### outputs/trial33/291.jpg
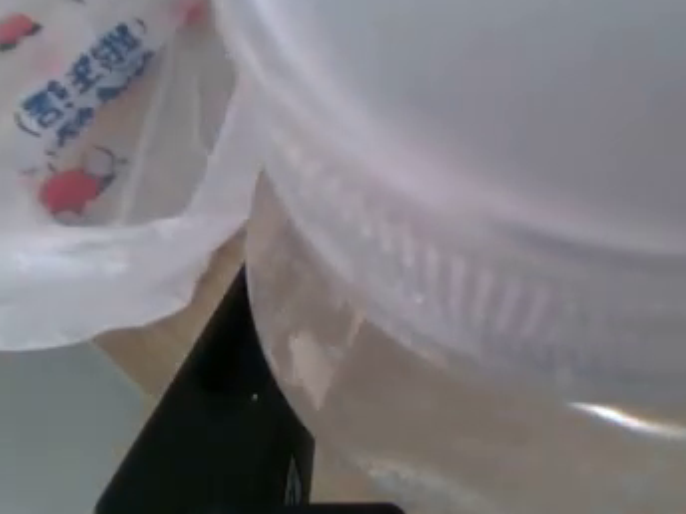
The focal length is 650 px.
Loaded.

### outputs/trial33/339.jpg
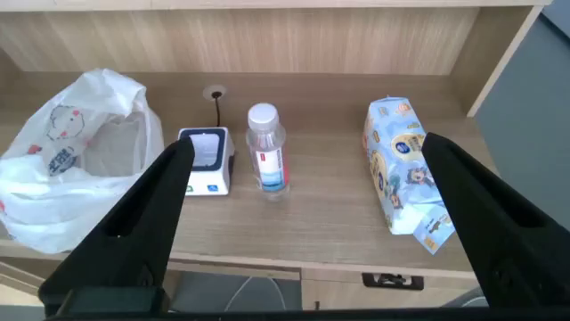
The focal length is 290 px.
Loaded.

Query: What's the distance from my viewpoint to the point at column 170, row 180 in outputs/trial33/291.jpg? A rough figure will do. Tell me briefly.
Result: It's about 42cm away.
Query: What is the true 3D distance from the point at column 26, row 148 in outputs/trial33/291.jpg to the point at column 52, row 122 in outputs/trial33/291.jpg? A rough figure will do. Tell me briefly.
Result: approx 2cm
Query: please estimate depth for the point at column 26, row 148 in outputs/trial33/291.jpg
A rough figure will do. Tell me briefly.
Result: About 43cm from the camera.
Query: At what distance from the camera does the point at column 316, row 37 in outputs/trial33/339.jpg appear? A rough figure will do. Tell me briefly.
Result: It's about 61cm away.
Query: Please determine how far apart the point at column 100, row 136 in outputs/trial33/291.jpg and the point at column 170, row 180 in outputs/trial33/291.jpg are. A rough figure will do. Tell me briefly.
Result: roughly 7cm
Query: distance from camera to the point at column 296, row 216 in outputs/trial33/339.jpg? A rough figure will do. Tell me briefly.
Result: Roughly 51cm.
